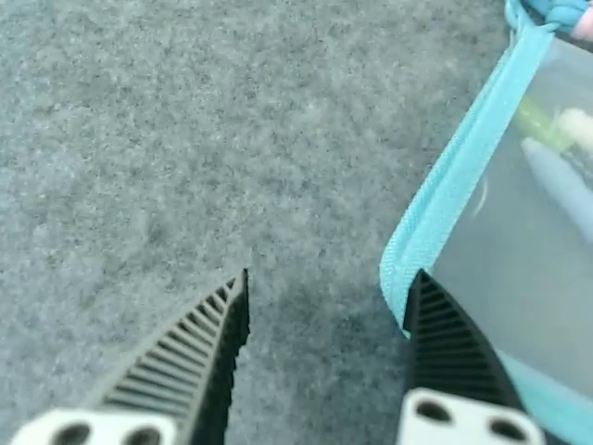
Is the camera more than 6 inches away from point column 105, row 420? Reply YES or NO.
NO.
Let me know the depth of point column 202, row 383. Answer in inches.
3.4 inches.
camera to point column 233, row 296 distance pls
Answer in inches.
4.6 inches.
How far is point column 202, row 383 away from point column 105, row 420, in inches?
0.7 inches.
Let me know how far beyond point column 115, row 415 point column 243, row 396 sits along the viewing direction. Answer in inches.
3.4 inches.
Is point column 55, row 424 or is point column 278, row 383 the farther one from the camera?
Point column 278, row 383.
